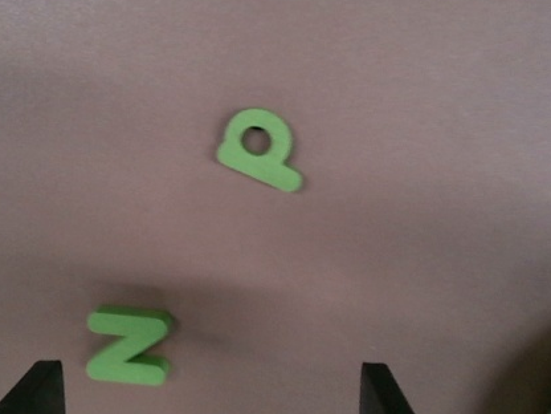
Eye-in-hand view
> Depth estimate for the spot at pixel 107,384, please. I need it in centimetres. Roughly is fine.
The depth is 21 cm.
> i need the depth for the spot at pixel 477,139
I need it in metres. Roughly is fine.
The depth is 0.20 m.
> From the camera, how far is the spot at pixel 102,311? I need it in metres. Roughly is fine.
The depth is 0.20 m.
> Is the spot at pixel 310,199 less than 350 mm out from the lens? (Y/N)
Y
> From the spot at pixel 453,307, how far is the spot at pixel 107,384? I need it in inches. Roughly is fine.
Around 6 in, point to point.
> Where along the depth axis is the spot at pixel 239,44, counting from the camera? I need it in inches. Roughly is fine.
About 7 in.
